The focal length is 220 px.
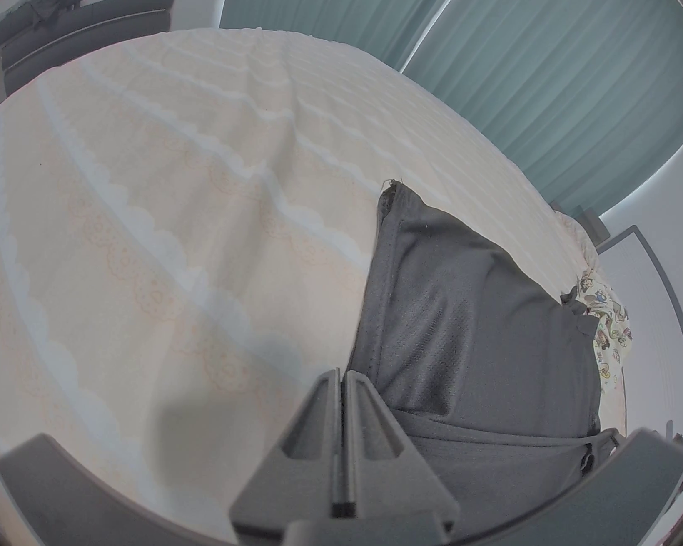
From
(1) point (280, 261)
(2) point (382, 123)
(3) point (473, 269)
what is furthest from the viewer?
(2) point (382, 123)

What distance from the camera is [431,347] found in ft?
0.397

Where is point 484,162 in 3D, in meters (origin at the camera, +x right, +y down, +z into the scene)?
(0.380, -0.290, 0.469)

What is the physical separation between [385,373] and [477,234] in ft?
0.589

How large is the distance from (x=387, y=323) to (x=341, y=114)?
258 millimetres

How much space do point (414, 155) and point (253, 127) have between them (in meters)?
0.207

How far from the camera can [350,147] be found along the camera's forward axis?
0.201m

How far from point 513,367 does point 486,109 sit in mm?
1540

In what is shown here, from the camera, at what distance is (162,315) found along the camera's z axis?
0.257 feet

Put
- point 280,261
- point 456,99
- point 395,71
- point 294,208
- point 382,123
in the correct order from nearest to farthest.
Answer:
point 280,261 < point 294,208 < point 382,123 < point 395,71 < point 456,99

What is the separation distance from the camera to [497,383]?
138 mm

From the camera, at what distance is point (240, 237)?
110 mm

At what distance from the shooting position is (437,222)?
0.174 metres

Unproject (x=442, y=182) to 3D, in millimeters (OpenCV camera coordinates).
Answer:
(133, -119, 257)

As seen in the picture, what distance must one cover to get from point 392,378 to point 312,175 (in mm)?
149

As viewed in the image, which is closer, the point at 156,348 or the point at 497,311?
the point at 156,348

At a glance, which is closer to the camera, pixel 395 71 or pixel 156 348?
pixel 156 348

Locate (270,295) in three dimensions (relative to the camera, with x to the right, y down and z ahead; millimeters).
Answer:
(-35, 11, 105)

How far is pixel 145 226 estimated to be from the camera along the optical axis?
8.9 centimetres

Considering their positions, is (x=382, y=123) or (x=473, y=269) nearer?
(x=473, y=269)

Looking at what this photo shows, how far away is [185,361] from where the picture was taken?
7.5cm

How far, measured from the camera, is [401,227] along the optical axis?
0.155 metres

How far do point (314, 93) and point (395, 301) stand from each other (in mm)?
294
